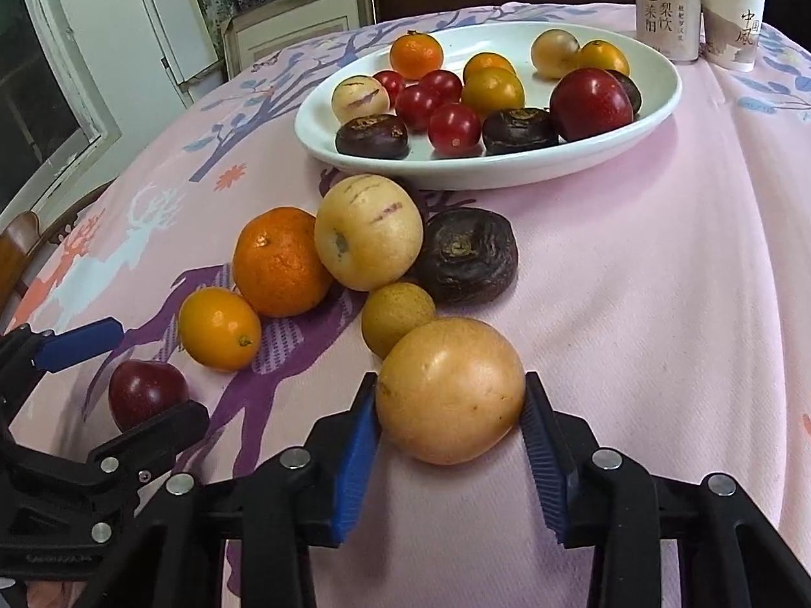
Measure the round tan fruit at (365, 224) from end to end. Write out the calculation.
Real span: about 4.0 cm
Edge pixels: (345, 178), (390, 283)
Span in pixels = sqrt((390 - 345)^2 + (283 - 178)^2) = 114 px
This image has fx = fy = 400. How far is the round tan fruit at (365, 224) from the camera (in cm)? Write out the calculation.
Distance from the camera = focal length * real span / span in pixels = 400 * 4.0 / 114 = 14.0 cm
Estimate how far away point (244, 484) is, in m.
0.068
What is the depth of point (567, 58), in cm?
24.3
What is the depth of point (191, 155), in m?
0.342
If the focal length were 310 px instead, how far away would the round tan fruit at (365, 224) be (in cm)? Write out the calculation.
Distance from the camera = focal length * real span / span in pixels = 310 * 4.0 / 114 = 10.9 cm
